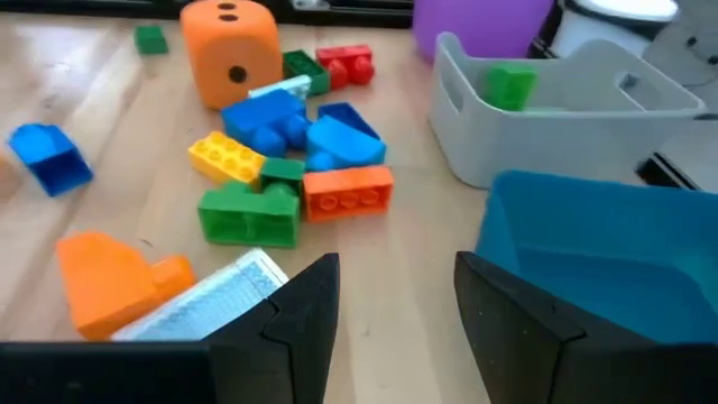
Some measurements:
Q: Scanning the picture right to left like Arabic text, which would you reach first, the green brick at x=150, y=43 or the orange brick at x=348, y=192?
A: The orange brick.
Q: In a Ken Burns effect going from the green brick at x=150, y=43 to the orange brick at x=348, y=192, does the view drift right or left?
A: Right.
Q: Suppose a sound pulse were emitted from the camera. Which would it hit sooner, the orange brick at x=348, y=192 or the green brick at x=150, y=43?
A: The orange brick.
